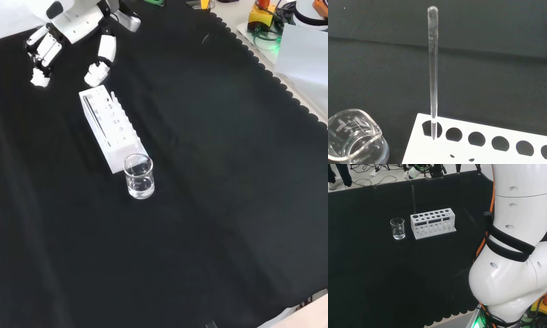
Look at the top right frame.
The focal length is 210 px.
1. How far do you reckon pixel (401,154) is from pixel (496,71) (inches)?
9.6
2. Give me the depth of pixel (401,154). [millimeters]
340
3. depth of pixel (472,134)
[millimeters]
266
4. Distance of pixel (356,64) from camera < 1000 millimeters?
yes
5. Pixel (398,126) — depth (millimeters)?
370
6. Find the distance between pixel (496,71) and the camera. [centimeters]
43.2
